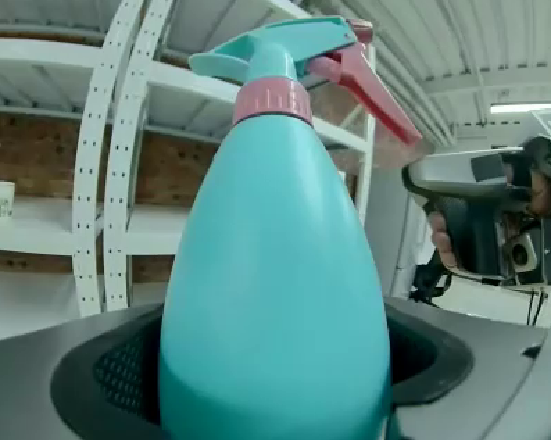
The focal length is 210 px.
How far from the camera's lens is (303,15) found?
58.9 cm

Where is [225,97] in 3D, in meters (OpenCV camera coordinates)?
(-0.136, -0.334, 0.509)

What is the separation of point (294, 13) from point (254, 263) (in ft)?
3.06

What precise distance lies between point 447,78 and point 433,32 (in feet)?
2.88

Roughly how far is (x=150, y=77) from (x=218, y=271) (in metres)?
0.56

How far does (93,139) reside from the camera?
13.69 inches

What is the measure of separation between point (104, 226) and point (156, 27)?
0.52 metres

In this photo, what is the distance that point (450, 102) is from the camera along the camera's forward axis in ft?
7.82

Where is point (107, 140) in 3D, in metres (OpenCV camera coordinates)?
(-0.838, -0.378, 0.826)

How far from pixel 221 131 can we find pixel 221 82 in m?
0.50

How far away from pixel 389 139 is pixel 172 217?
2.57 metres

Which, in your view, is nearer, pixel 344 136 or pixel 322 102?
pixel 344 136

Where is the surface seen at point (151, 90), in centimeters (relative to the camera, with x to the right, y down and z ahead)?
(-37.4, -38.5, 50.6)

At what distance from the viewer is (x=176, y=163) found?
1.06 meters

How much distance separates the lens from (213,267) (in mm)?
66

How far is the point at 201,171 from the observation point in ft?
3.78

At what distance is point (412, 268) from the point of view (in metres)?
1.80

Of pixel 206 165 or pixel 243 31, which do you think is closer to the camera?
pixel 243 31

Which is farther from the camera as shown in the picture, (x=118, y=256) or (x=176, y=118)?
(x=176, y=118)

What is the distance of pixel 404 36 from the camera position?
145.6 centimetres

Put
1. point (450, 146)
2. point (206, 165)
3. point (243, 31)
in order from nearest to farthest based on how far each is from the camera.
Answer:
point (243, 31), point (206, 165), point (450, 146)

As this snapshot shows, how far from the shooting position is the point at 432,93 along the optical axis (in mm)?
2064

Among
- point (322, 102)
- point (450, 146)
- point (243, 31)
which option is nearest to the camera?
point (243, 31)
